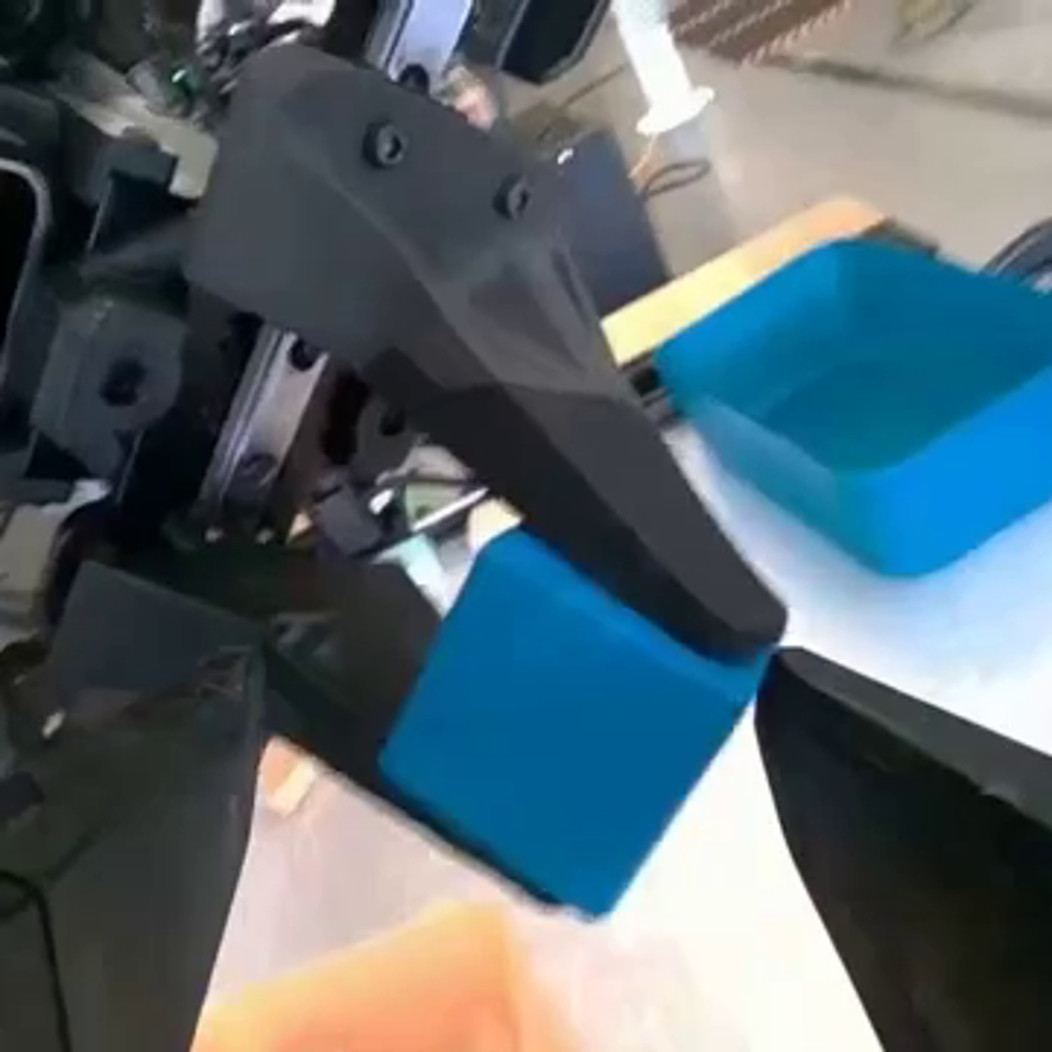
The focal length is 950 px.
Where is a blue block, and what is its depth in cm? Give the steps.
Position in the image: (568, 720)
Edge pixels: (427, 660), (688, 791)
Apparent size = sqrt((688 - 427)**2 + (791 - 660)**2) = 292 px
True size ~ 3.1 cm
Distance = focal length * true size / apparent size = 950 * 3.1 / 292 = 10.1 cm
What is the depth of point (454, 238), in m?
0.113
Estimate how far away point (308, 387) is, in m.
0.144
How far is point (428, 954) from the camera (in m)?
0.306
